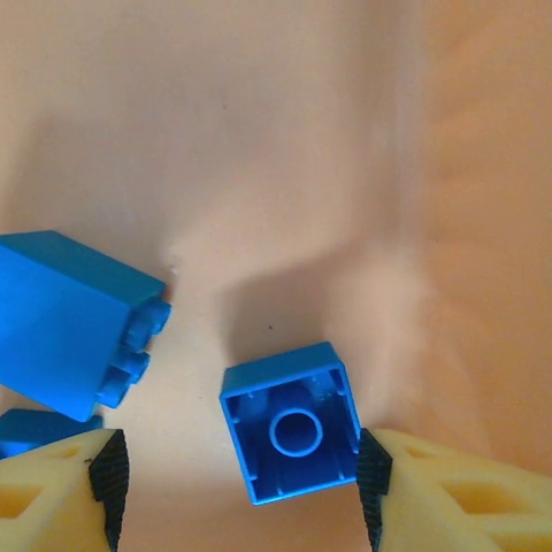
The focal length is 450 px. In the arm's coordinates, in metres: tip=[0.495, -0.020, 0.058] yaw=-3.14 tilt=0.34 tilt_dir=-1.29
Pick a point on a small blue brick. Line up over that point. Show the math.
Small blue brick: at (292, 437)
Going straight down, the gripper lands at: (251, 405)
Offset right in the image ≈ 0.010 m
Offset up in the image ≈ -0.008 m
Image right, in the arm's axes = (cos(yaw), sin(yaw)) = (cos(-3.14), sin(-3.14)) = (-1.000, -0.002)
Image up, in the arm's axes = (-sin(yaw), cos(yaw)) = (0.002, -1.000)
Move = offset right × image right + offset up × image up = 0.010 × (-1.000, -0.002) + (-0.008) × (0.002, -1.000) = (-0.010, 0.008) m
New position = tip + move = (0.495, -0.020) + (-0.010, 0.008) = (0.485, -0.012) m
Length of the move = √((-0.010)² + 0.008²) = 0.013 m
Lined up before moving (within 0.02 m)? 0.013 < 0.02, so yes
